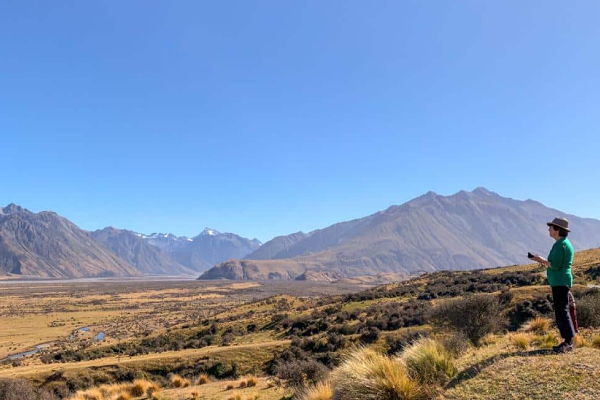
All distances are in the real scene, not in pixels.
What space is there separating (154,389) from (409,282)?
5173 centimetres

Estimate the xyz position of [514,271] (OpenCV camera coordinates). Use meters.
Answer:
(28.65, 9.86, 57.10)

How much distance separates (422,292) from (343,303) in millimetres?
9192

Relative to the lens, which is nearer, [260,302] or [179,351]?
[179,351]

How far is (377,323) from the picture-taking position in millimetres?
32987

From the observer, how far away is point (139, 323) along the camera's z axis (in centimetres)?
7030

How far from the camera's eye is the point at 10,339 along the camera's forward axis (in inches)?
2213

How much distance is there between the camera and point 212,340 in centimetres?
3764

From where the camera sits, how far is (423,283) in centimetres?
5729

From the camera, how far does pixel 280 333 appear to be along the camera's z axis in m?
37.6

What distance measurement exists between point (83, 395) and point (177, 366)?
8.97 meters

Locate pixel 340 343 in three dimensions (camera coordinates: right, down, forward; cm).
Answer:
(277, 1024, 2850)

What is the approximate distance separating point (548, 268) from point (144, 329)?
63214 millimetres

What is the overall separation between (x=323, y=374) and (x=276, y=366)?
7.04 metres

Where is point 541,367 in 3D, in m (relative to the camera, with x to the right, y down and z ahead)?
(4.27, 3.02, 7.50)

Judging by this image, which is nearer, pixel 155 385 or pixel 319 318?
pixel 155 385

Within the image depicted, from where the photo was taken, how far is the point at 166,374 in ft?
86.2

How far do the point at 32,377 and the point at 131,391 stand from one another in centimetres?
917

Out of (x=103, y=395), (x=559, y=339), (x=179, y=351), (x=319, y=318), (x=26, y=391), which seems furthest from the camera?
(x=319, y=318)

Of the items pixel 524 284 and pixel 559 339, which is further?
pixel 524 284

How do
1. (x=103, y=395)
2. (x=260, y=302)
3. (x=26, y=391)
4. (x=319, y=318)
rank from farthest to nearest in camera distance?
(x=260, y=302), (x=319, y=318), (x=103, y=395), (x=26, y=391)

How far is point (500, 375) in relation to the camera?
7.46 meters

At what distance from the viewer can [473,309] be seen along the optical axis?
2031 centimetres
